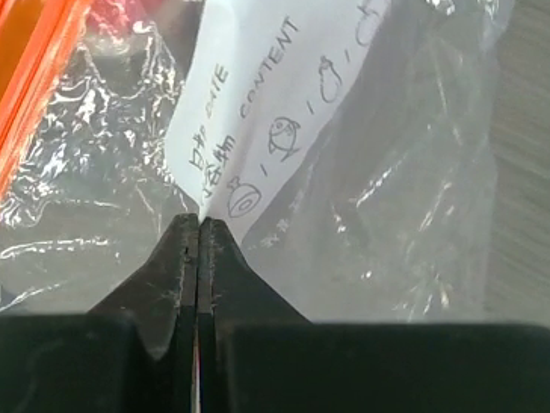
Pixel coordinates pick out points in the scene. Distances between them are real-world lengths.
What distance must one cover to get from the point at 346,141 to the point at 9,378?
41.6 cm

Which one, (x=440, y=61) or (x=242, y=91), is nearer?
(x=242, y=91)

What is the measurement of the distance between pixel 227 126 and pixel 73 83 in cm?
4.8

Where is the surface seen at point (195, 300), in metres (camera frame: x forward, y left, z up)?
(0.093, 0.013, -0.014)

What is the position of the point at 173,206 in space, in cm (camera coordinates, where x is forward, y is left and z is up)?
(16.3, 2.8, 0.0)

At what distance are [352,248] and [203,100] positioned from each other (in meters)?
0.309

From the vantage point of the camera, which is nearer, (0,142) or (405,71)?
(0,142)

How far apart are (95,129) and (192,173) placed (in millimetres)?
35

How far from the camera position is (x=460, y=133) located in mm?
443

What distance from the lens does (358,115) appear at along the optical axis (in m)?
0.441

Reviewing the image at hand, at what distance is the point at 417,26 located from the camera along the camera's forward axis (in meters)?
0.452

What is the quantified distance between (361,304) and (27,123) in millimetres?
319

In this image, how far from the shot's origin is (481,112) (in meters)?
0.445

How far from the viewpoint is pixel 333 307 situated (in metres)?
0.420

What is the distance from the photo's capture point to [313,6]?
0.457 feet

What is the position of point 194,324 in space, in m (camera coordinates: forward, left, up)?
(0.085, 0.012, -0.017)

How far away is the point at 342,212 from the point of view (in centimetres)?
42.9

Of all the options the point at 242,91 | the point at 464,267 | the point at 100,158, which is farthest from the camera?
the point at 464,267

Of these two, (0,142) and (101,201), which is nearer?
(0,142)

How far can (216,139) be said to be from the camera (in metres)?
0.129

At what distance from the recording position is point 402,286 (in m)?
0.428

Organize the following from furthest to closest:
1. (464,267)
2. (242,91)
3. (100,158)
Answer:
(464,267) > (100,158) > (242,91)

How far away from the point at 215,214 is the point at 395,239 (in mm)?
310
